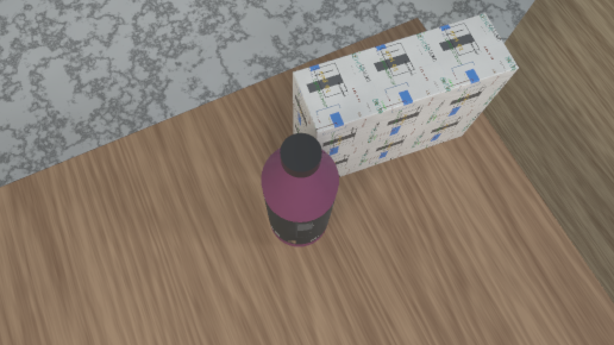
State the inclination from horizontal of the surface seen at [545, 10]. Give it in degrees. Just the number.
90
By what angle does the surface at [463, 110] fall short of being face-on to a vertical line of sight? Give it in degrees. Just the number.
90
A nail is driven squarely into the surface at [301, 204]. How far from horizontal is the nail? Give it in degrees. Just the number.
27
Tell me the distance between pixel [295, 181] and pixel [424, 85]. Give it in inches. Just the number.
5.8
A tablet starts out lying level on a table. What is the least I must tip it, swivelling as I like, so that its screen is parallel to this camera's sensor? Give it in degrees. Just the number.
20
